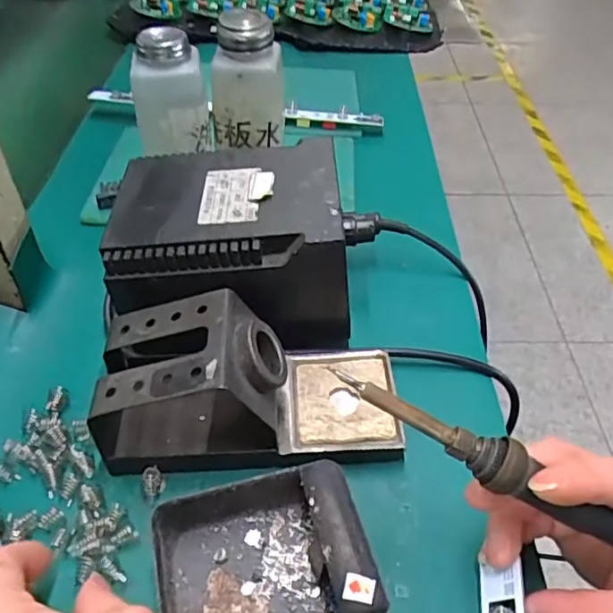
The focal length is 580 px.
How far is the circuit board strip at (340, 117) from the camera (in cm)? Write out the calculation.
Opposite edges: (284, 113), (384, 123)
Physical span ~ 10.0 cm
Span in the image = sqrt((384 - 284)**2 + (123 - 113)**2) = 100 px
Distance from the camera = focal length * physical span / span in the image = 580 * 10.0 / 100 = 58.0 cm
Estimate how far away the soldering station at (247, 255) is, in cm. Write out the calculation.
Opposite edges: (100, 243), (345, 242)
Physical span ~ 15.8 cm
Span in the image = sqrt((345 - 100)**2 + (243 - 242)**2) = 245 px
Distance from the camera = focal length * physical span / span in the image = 580 * 15.8 / 245 = 37.4 cm
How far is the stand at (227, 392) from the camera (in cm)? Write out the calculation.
Opposite edges: (91, 400), (395, 384)
Physical span ~ 16.5 cm
Span in the image = sqrt((395 - 91)**2 + (400 - 384)**2) = 304 px
Distance from the camera = focal length * physical span / span in the image = 580 * 16.5 / 304 = 31.5 cm
